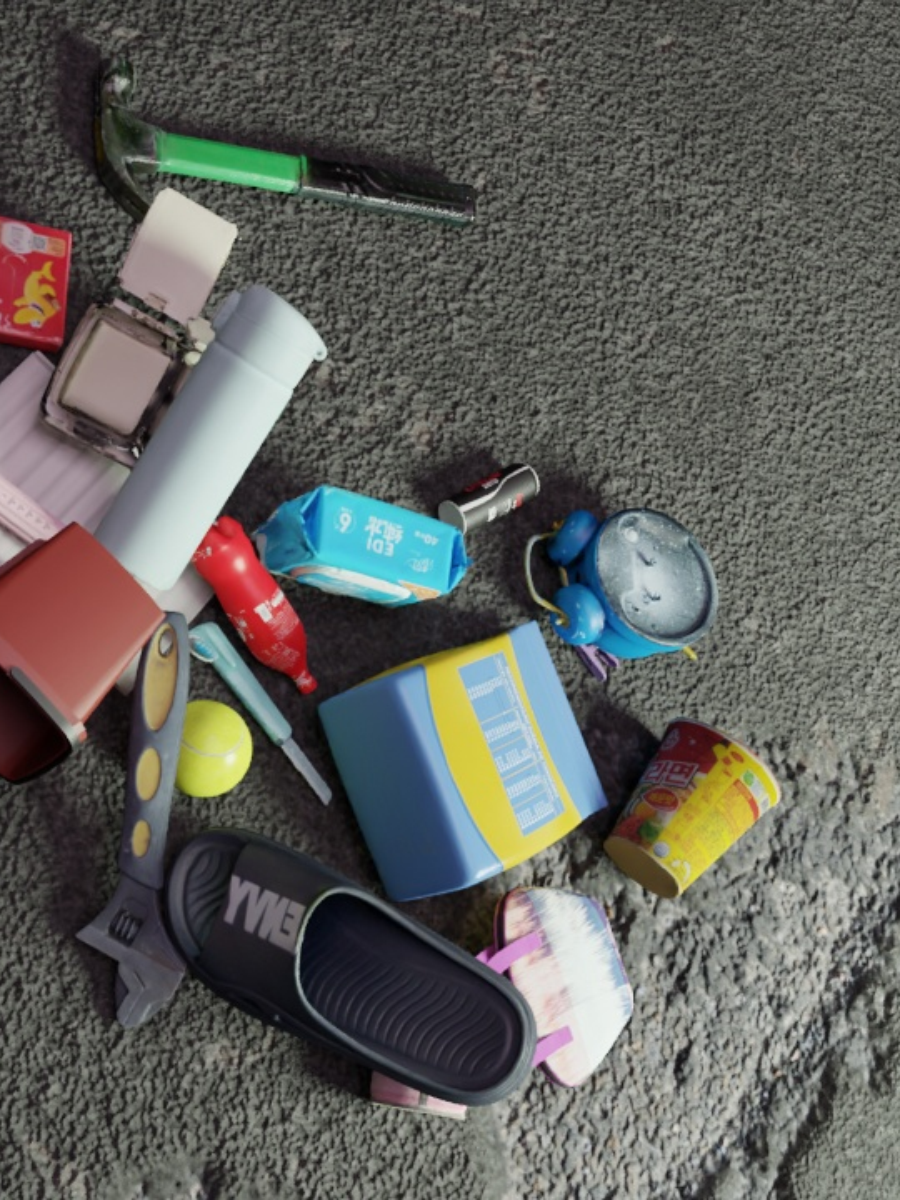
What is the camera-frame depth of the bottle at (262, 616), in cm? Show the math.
Edges: (208, 530), (313, 691)
Actual size across the view: about 13.6 cm
Size in the image = sqrt((313 - 208)^2 + (691 - 530)^2) = 192 px
Focal length: about 1530 px
Distance from the camera = focal length * actual size / size in the image = 1530 * 13.6 / 192 = 108.4 cm
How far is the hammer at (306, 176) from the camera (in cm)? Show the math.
Edges: (97, 85), (472, 222)
Actual size across the view: about 31.0 cm
Size in the image = sqrt((472 - 97)^2 + (222 - 85)^2) = 399 px
Distance from the camera = focal length * actual size / size in the image = 1530 * 31.0 / 399 = 118.9 cm
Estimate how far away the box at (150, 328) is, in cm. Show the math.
Edges: (214, 212), (75, 442)
Actual size across the view: about 19.0 cm
Size in the image = sqrt((214 - 75)^2 + (442 - 212)^2) = 269 px
Distance from the camera = focal length * actual size / size in the image = 1530 * 19.0 / 269 = 108.1 cm
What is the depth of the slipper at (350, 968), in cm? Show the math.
Edges: (167, 874), (528, 1076)
Actual size across the view: about 26.3 cm
Size in the image = sqrt((528 - 167)^2 + (1076 - 874)^2) = 414 px
Distance from the camera = focal length * actual size / size in the image = 1530 * 26.3 / 414 = 97.2 cm
